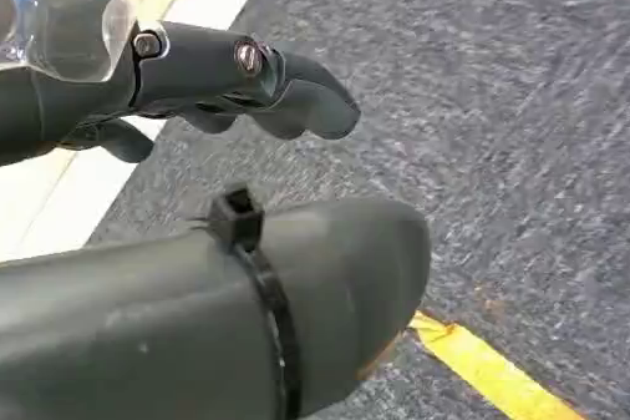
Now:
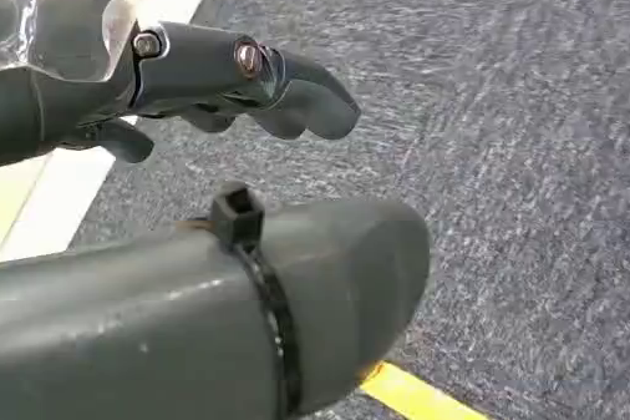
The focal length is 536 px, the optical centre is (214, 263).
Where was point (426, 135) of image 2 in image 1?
[554, 80]
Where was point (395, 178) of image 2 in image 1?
[507, 127]
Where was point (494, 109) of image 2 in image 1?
out of view
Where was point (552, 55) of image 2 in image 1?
out of view
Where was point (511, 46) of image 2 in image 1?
out of view
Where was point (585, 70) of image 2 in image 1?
out of view
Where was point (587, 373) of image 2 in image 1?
out of view
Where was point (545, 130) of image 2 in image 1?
out of view
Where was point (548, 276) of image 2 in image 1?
out of view
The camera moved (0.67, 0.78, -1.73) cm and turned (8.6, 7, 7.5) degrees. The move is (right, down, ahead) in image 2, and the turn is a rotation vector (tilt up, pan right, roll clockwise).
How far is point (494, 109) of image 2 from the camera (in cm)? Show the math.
Match in image 1: out of view, so can't triangulate
Depth ≈ 48.6 cm
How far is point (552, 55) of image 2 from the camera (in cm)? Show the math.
Match in image 1: out of view, so can't triangulate
Depth ≈ 46.5 cm
